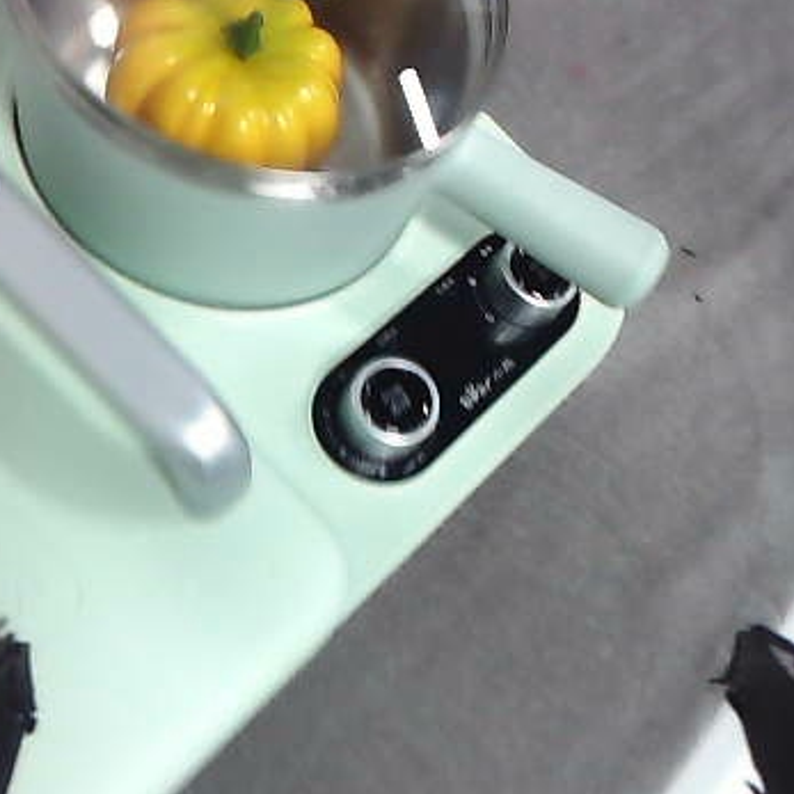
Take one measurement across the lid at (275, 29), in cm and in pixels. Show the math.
True size: about 14.6 cm
Edges: (30, 29), (504, 29)
Size in the image = 504 - 30 = 474 px
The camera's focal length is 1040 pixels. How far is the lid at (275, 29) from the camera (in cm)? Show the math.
Depth = focal length * true size / size in the image = 1040 * 14.6 / 474 = 32.0 cm
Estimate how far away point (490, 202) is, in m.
0.357
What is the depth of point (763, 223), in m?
0.533
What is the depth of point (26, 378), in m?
0.314
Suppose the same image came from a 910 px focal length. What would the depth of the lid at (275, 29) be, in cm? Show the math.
Depth = focal length * true size / size in the image = 910 * 14.6 / 474 = 28.0 cm
